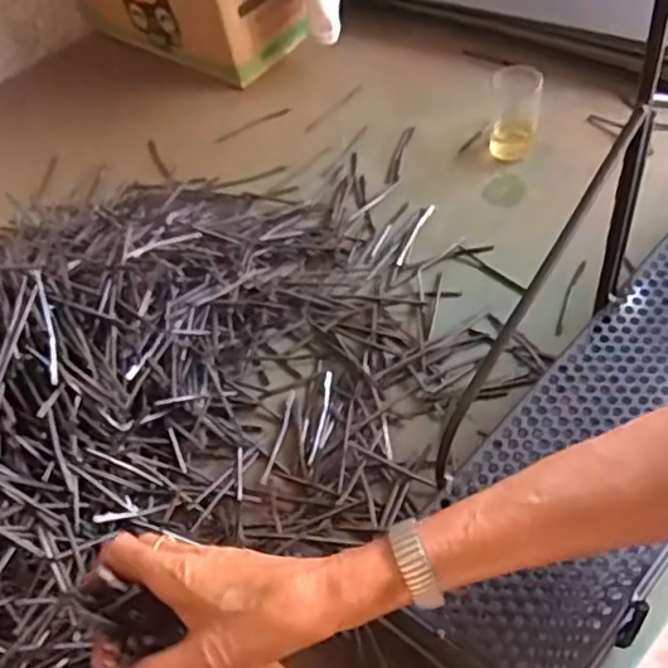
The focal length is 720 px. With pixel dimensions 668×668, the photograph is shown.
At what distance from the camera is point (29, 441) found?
0.559 metres

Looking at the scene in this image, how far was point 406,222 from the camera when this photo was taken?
31.68 inches

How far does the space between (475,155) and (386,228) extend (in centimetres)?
15.0

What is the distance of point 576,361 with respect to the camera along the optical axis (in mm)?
535

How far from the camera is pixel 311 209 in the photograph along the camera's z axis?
825 mm

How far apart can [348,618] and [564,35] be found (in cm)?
82.0

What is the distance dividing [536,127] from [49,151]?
59.2cm

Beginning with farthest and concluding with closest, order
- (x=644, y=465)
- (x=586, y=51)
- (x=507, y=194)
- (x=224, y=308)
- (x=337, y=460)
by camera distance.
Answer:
(x=586, y=51), (x=507, y=194), (x=224, y=308), (x=337, y=460), (x=644, y=465)

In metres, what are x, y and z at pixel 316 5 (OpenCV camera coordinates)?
(-0.013, -0.379, 0.946)

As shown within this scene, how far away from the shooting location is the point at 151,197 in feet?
2.910

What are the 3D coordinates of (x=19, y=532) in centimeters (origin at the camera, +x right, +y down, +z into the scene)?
(-21.9, 14.3, 50.8)

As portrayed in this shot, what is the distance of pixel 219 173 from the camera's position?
0.918m

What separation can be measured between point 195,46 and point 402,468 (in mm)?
703

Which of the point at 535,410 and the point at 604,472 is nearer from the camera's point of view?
the point at 604,472

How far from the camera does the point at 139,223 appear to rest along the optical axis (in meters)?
0.767

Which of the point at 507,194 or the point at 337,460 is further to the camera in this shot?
the point at 507,194

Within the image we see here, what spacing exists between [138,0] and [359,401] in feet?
2.256

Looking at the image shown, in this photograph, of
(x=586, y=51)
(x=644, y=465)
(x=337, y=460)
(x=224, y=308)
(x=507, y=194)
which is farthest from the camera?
(x=586, y=51)

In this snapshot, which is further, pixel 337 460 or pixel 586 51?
pixel 586 51

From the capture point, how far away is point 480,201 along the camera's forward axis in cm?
81.1

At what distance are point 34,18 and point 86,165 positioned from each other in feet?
0.978

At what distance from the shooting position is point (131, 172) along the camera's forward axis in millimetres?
936

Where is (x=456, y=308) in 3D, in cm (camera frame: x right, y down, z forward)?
(12.2, -2.0, 70.2)
